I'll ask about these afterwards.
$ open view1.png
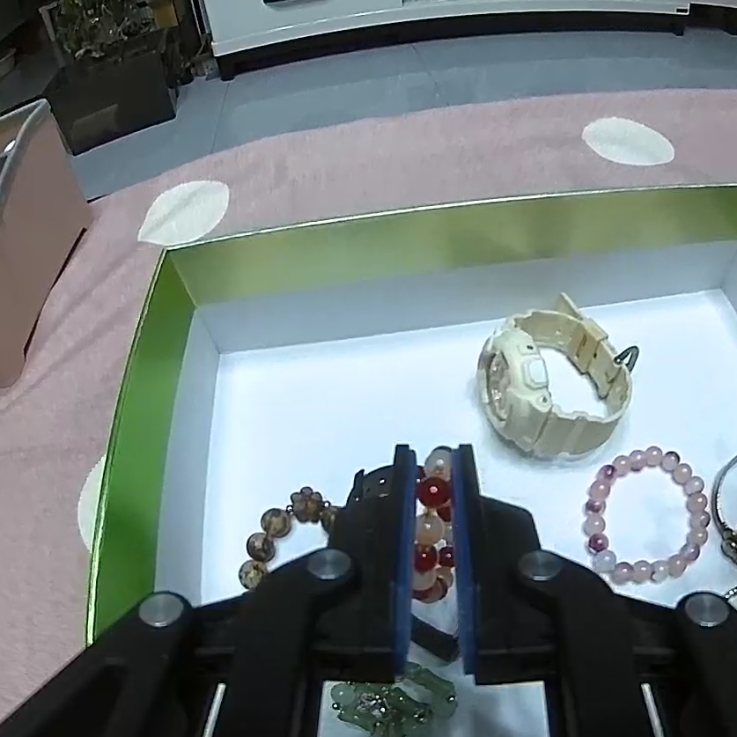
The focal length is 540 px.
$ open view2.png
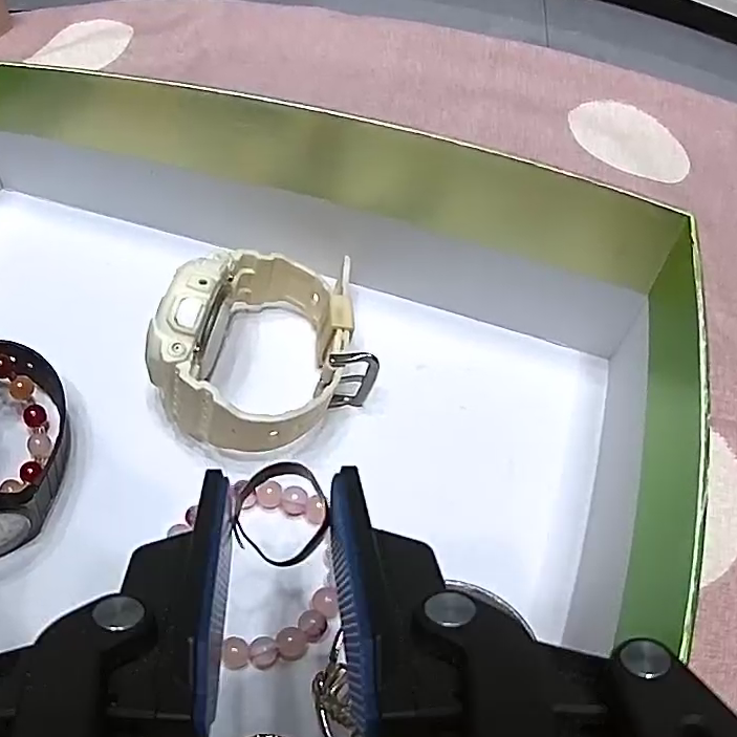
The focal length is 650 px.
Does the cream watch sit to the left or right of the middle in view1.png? right
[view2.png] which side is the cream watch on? left
